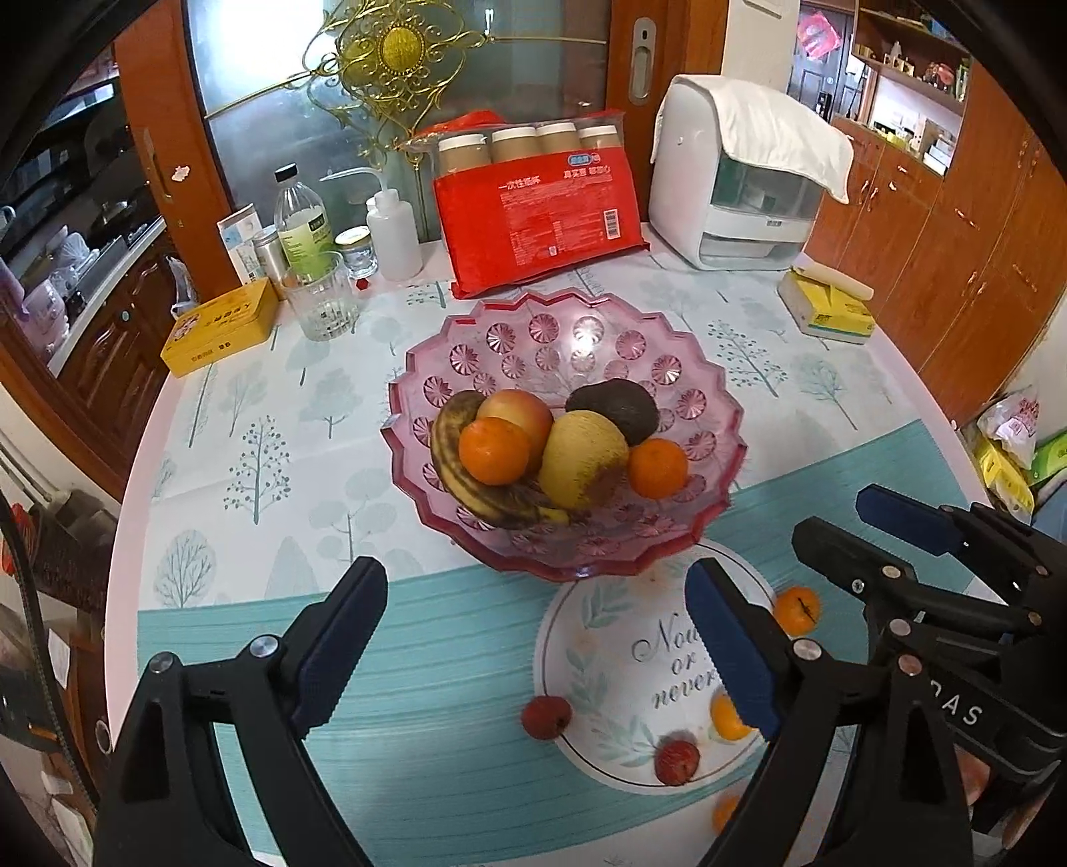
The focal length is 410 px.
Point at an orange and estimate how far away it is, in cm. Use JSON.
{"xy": [494, 447], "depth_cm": 24.8}
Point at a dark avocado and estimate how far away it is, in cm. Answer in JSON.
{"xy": [620, 401], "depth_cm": 31.4}
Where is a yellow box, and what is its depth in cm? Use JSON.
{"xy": [235, 320], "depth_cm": 41.4}
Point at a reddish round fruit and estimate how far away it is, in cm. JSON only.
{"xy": [546, 715], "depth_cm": 21.7}
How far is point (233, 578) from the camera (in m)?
0.283
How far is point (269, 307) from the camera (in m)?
0.465
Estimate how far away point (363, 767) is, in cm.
21.0
